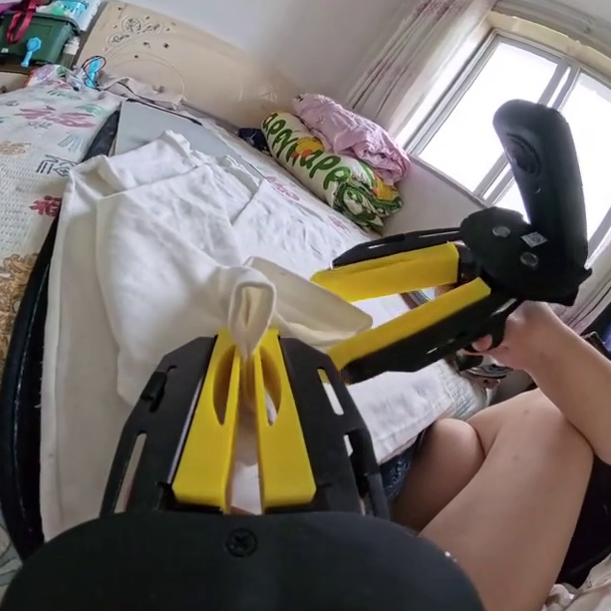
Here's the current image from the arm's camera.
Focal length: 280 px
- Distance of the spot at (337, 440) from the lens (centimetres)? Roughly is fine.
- 7 centimetres
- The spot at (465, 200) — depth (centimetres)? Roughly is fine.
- 161 centimetres
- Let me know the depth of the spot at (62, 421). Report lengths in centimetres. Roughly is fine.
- 11 centimetres
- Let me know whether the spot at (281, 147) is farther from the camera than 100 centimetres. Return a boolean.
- true
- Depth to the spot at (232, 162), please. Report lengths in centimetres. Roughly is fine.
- 73 centimetres
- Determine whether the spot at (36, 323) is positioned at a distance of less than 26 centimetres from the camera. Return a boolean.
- true
